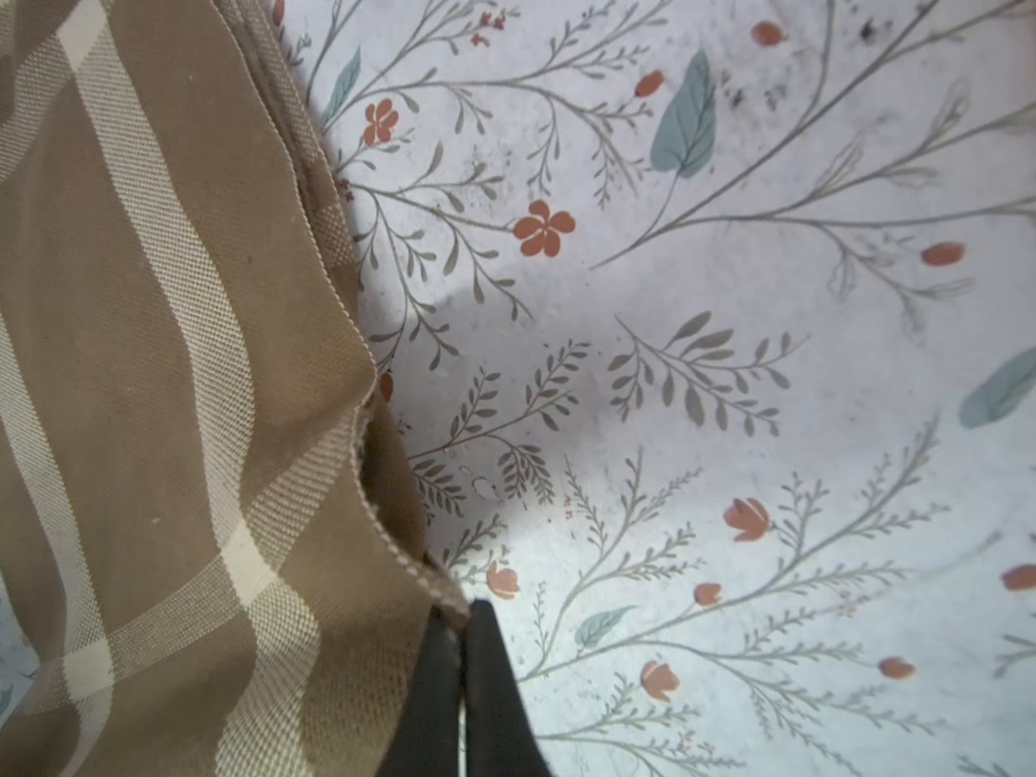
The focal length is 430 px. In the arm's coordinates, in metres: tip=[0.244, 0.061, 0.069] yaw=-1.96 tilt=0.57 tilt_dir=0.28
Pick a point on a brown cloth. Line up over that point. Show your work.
Brown cloth: pixel (103, 252)
Spot straight below the gripper: (531, 530)
Gap right in the picture ≈ -0.202 m
Gap up in the picture ≈ 0.104 m
Picture right, in the arm's axes = (cos(yaw), sin(yaw)) = (cos(-1.96), sin(-1.96)) = (-0.379, -0.925)
Picture up, in the arm's axes = (-sin(yaw), cos(yaw)) = (0.925, -0.379)
Move = gap right × picture right + gap up × picture up = -0.202 × (-0.379, -0.925) + 0.104 × (0.925, -0.379) = (0.173, 0.147) m
New position = tip + move = (0.244, 0.061) + (0.173, 0.147) = (0.417, 0.208) m
Distance to move = √(0.173² + 0.147²) = 0.227 m
Lined up already (within 0.02 m)? 0.227 ≥ 0.02, so no
